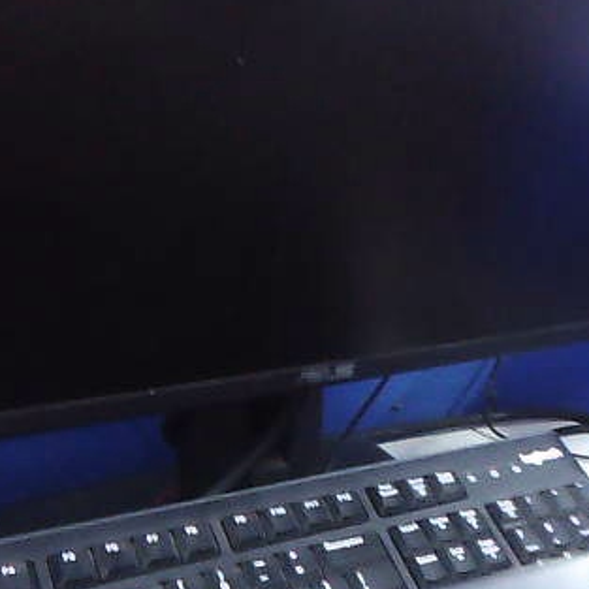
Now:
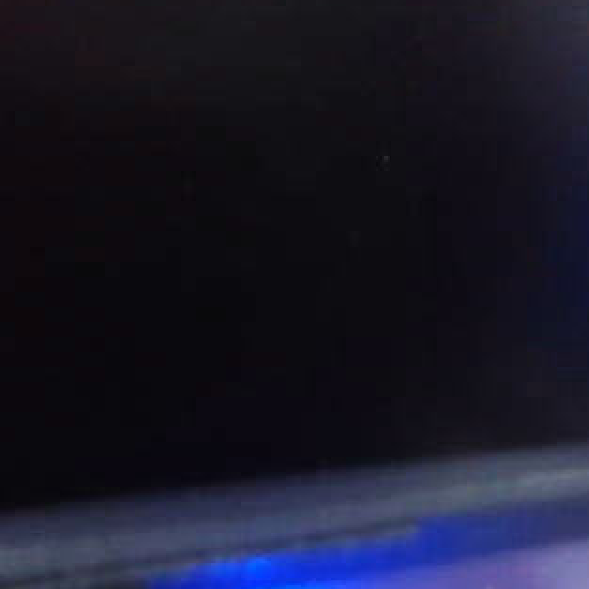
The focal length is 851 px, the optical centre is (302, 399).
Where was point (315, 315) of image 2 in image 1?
[190, 188]
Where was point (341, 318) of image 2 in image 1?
[212, 192]
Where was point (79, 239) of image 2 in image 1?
[3, 126]
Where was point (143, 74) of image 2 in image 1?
[40, 4]
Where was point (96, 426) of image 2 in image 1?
[28, 270]
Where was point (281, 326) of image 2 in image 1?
[164, 196]
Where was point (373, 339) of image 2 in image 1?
[240, 209]
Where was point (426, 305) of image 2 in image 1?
[281, 183]
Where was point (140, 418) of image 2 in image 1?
[61, 266]
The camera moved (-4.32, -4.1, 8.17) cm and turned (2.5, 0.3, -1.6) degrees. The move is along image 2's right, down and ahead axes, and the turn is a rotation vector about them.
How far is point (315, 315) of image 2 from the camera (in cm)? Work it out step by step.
In image 1: (190, 188)
Lens distortion: small
Without the rotation = (190, 188) rotated by (-2.5, -0.3, 1.6) degrees = (192, 224)
Disparity in x = 192 - 315 = -123 px
Pixels from centre = 192 - 302 = -110 px
Depth = (focal length * move right - pixels from centre * move ahead) / disparity = (851 * (-4.32) - (-110) * 8.17) / (-123) = (-3676.32 - (-898.7)) / (-123) = -2777.62 / (-123) = 22.6 cm
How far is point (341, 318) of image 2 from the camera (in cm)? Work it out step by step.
In image 1: (212, 192)
Lens distortion: small
Without the rotation = (212, 192) rotated by (-2.5, -0.3, 1.6) degrees = (214, 228)
Disparity in x = 214 - 341 = -127 px
Pixels from centre = 214 - 302 = -88 px
Depth = (focal length * move right - pixels from centre * move ahead) / disparity = (851 * (-4.32) - (-88) * 8.17) / (-127) = (-3676.32 - (-718.96)) / (-127) = -2957.36 / (-127) = 23.3 cm
